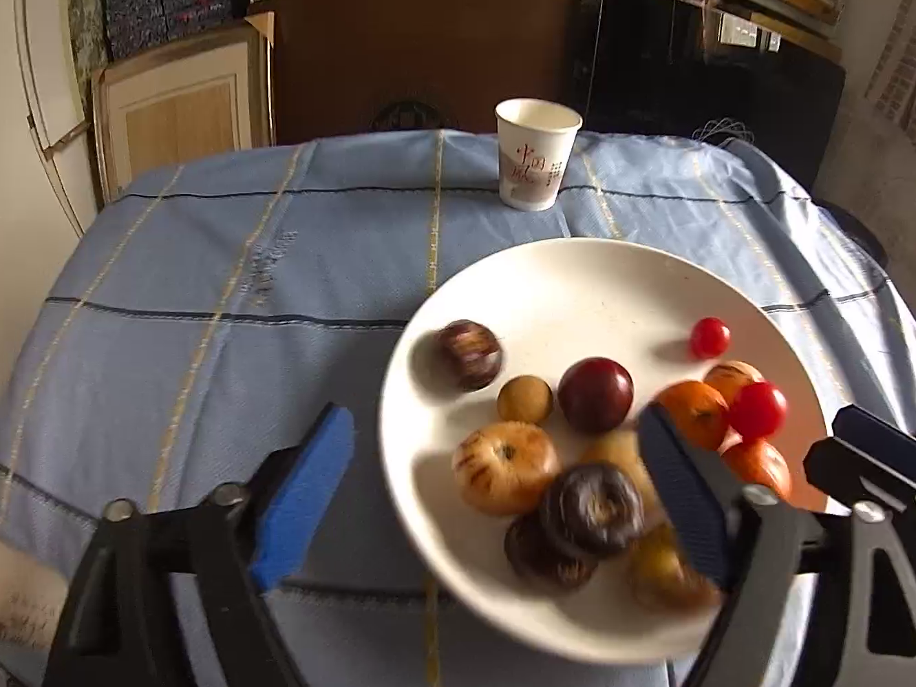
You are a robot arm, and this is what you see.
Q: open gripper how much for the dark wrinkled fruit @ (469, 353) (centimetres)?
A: ~2.9 centimetres
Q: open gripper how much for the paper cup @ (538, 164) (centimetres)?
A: ~6.0 centimetres
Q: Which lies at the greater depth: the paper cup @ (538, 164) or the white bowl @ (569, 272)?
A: the paper cup
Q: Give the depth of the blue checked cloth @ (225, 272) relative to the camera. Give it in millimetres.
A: ~285 millimetres
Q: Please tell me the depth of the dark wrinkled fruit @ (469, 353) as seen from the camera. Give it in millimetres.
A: ~215 millimetres
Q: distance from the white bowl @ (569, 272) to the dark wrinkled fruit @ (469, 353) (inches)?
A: ~4.1 inches
